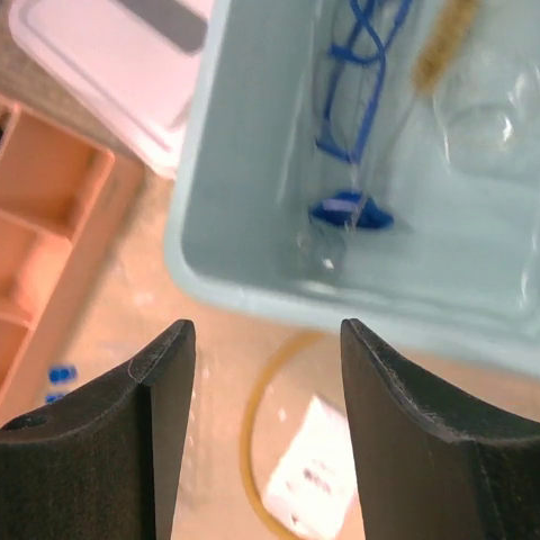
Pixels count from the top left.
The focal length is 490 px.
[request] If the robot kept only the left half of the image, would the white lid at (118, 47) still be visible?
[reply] Yes
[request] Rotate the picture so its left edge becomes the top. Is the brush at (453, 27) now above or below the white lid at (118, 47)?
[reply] Below
